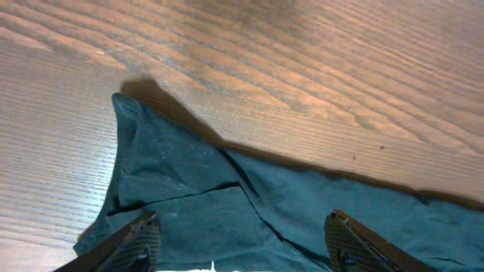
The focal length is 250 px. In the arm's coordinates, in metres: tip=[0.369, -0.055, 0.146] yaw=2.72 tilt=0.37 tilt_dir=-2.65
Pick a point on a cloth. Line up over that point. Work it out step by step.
Cloth: at (196, 188)
Where the gripper would land: (208, 150)
Gap right in the image ≈ -0.011 m
Gap up in the image ≈ -0.037 m
Image right, in the arm's axes = (cos(yaw), sin(yaw)) = (cos(2.72), sin(2.72)) = (-0.912, 0.409)
Image up, in the arm's axes = (-sin(yaw), cos(yaw)) = (-0.409, -0.912)
Move = gap right × image right + gap up × image up = -0.011 × (-0.912, 0.409) + (-0.037) × (-0.409, -0.912) = (0.025, 0.029) m
Goal = tip + move = (0.369, -0.055) + (0.025, 0.029) = (0.394, -0.026) m
Length of the move = √(0.025² + 0.029²) = 0.038 m
Lined up already (within 0.02 m)? 0.038 ≥ 0.02, so no
